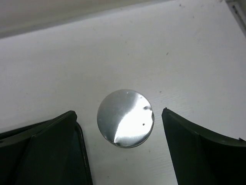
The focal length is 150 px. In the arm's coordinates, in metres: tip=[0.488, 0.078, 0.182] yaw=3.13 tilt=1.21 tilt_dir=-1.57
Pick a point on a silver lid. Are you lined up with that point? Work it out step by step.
Silver lid: pixel (125, 118)
Spot straight below the gripper: (119, 115)
Error right in the image ≈ 0.007 m
Error up in the image ≈ -0.004 m
Image right, in the arm's axes = (cos(yaw), sin(yaw)) = (cos(3.13), sin(3.13)) = (-1.000, 0.012)
Image up, in the arm's axes = (-sin(yaw), cos(yaw)) = (-0.012, -1.000)
Move = error right × image right + error up × image up = 0.007 × (-1.000, 0.012) + (-0.004) × (-0.012, -1.000) = (-0.007, 0.004) m
New position = tip + move = (0.488, 0.078) + (-0.007, 0.004) = (0.481, 0.082) m
Distance to move = √((-0.007)² + 0.004²) = 0.008 m
Lined up (within 0.02 m)? 0.008 < 0.02, so yes
